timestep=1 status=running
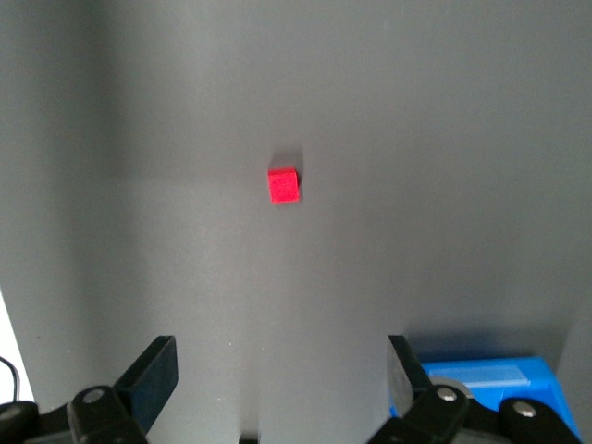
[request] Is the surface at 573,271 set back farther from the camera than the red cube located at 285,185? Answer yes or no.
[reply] Yes.
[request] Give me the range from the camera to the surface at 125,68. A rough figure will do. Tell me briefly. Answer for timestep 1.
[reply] The surface at 125,68 sits about 41 centimeters away.
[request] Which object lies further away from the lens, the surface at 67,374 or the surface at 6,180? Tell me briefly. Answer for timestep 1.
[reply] The surface at 67,374.
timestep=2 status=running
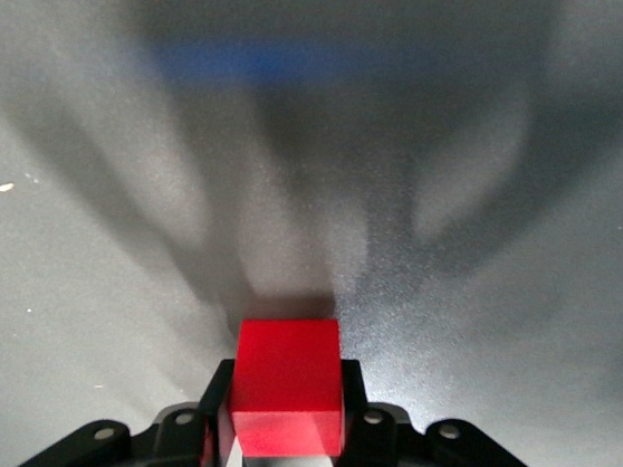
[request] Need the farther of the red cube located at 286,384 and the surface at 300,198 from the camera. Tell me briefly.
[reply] The red cube located at 286,384, by depth.
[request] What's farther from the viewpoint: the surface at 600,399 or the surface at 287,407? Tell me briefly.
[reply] The surface at 600,399 is the more distant one.
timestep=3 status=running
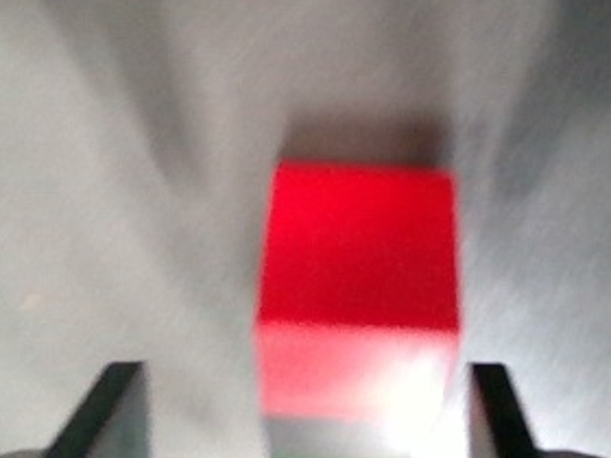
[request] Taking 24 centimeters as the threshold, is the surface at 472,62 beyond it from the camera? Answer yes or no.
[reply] No.
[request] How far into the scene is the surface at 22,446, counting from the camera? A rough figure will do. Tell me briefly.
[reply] I'd estimate 27 centimeters.
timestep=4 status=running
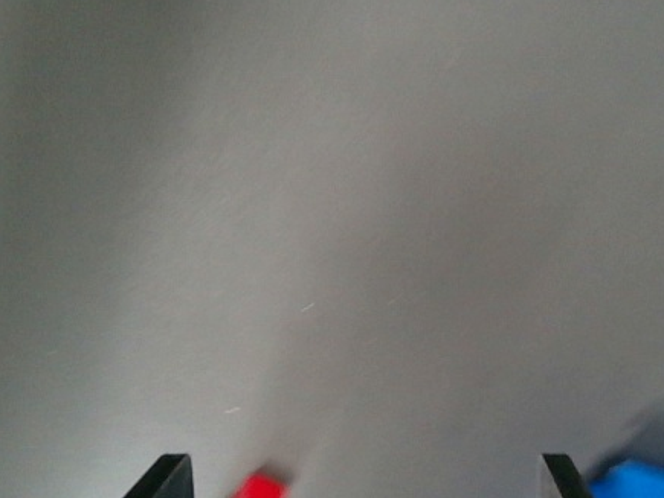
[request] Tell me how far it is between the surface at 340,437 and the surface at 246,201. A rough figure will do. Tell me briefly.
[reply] 22 centimeters
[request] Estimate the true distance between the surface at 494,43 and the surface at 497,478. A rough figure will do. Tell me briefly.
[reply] approx 37 centimeters
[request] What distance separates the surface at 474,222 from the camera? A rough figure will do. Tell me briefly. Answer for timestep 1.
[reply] The depth is 53 centimeters.
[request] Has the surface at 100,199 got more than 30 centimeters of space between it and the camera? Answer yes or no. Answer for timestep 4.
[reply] Yes.
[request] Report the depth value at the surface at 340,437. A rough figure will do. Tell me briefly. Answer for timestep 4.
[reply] Its depth is about 49 centimeters.
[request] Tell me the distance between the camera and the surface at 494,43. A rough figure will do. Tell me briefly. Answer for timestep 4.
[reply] The depth is 33 centimeters.
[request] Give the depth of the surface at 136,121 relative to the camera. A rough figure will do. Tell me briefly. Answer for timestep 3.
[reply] Estimated at 15 centimeters.
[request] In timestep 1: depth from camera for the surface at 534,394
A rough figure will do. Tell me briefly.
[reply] I'd say 58 centimeters.
